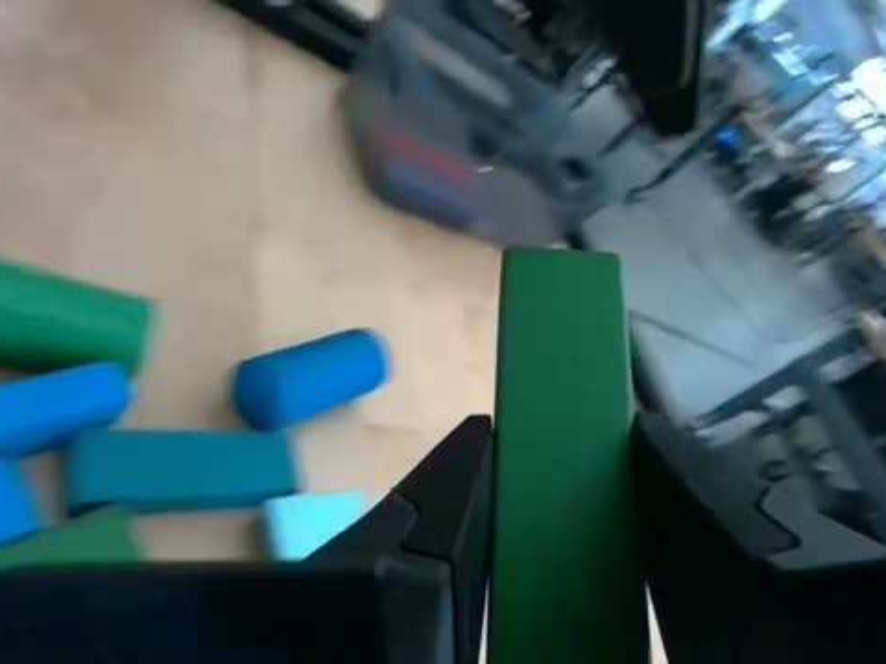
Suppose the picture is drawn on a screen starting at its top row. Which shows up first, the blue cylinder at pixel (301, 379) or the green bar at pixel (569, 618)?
the blue cylinder
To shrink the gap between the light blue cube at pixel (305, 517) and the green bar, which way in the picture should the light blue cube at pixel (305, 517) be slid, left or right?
right
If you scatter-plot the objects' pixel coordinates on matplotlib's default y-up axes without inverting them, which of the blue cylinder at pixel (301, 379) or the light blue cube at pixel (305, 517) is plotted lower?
the blue cylinder
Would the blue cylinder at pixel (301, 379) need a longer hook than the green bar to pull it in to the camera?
yes
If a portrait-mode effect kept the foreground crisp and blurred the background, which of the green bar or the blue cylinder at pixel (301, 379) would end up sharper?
the green bar
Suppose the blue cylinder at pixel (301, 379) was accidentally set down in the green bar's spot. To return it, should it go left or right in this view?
left
